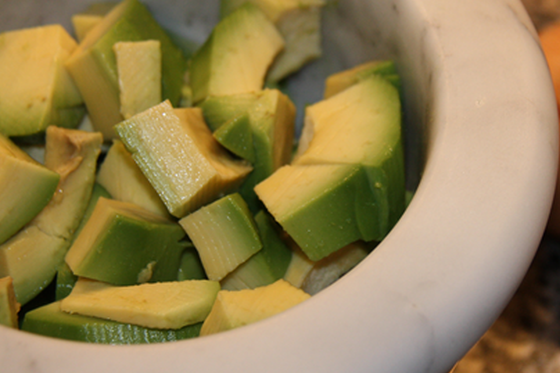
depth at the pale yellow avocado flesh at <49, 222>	22 centimetres.
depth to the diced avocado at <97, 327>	20 centimetres.
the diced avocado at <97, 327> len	3 centimetres.
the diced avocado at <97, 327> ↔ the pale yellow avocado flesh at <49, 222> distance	3 centimetres.
